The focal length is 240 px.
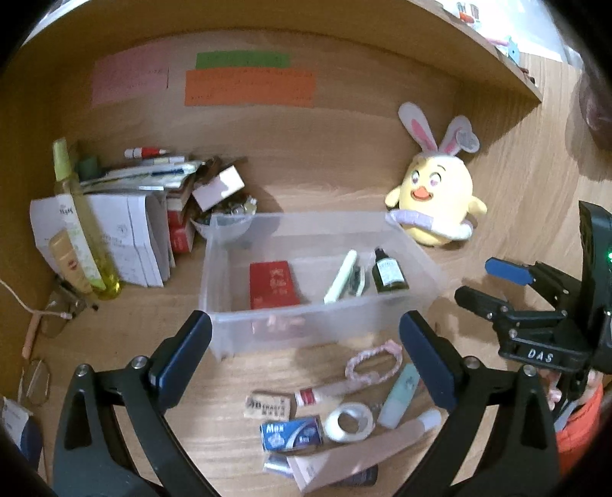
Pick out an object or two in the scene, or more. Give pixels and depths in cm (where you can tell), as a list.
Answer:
- pink hair tie (373, 361)
- pale green tube (340, 276): 30.8 cm
- dark green bottle (389, 272): 28.8 cm
- tape roll (349, 421): 17.0 cm
- mint tube (400, 396): 17.7 cm
- blue box (293, 433): 15.3 cm

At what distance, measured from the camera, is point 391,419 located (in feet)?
0.528

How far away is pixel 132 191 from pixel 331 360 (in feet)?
0.951

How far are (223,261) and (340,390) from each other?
0.221m

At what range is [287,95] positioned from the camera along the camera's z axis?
320 mm

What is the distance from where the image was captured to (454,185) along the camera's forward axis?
0.337 meters

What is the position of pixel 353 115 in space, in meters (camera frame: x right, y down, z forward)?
(0.086, -0.235, 0.366)

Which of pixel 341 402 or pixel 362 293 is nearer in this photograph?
pixel 341 402

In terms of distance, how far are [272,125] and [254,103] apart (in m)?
0.049

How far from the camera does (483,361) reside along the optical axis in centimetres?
21.6

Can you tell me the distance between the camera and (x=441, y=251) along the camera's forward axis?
1.363 feet

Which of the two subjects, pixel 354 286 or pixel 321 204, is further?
pixel 321 204

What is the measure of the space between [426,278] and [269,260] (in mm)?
222

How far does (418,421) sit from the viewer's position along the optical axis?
6.50 inches

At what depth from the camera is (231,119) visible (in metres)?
0.321

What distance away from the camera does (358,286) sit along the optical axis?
294mm

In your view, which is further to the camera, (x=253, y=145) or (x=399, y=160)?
(x=399, y=160)

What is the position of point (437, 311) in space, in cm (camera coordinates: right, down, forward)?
(19.0, 9.3, 29.1)
